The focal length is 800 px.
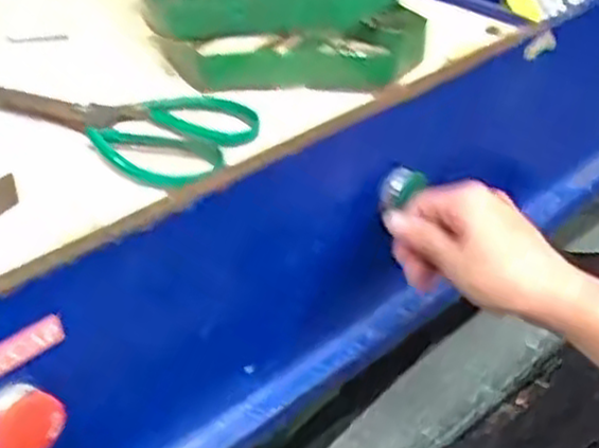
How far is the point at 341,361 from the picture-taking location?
630 millimetres

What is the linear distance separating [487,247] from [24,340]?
29.6cm

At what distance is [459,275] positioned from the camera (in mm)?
545

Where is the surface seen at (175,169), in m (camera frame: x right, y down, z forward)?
(-0.078, -0.034, 0.503)

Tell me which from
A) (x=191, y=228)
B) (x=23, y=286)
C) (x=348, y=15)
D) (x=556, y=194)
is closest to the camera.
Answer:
(x=23, y=286)

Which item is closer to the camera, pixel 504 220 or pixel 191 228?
pixel 191 228

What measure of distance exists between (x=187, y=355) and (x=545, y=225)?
44.0 cm

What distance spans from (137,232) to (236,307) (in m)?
0.130

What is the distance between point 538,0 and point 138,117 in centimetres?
50.4

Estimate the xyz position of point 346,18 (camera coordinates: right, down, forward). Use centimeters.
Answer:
(3.5, -15.6, 61.9)

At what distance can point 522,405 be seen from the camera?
2.521 feet

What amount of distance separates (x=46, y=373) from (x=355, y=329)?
0.285m

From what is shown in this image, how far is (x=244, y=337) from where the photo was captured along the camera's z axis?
1.850 ft

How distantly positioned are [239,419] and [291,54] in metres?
0.266

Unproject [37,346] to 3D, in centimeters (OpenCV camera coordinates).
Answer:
(-14.0, 6.6, 42.2)

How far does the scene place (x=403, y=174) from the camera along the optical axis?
600mm

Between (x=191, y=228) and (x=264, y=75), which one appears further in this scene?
(x=264, y=75)

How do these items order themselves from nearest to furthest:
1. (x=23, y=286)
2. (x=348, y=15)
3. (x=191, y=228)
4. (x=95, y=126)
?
(x=23, y=286) → (x=191, y=228) → (x=95, y=126) → (x=348, y=15)

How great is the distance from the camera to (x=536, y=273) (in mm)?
513

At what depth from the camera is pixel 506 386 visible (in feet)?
2.485

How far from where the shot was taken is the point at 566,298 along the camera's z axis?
19.78 inches

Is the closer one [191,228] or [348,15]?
[191,228]

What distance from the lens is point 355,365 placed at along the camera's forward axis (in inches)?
24.98
